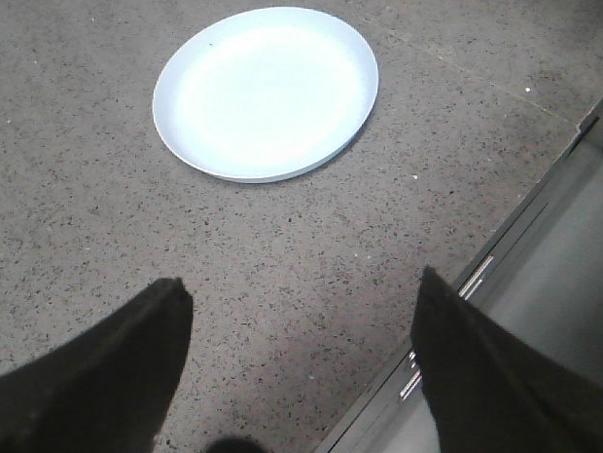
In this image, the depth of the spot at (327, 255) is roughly 32.3 centimetres.
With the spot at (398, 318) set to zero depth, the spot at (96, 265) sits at 4.6 centimetres.
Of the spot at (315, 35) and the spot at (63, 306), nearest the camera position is the spot at (63, 306).
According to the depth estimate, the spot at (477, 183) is 33.4 centimetres from the camera.
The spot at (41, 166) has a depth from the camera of 39.6 centimetres.
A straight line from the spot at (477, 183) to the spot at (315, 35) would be 19.4 centimetres long.
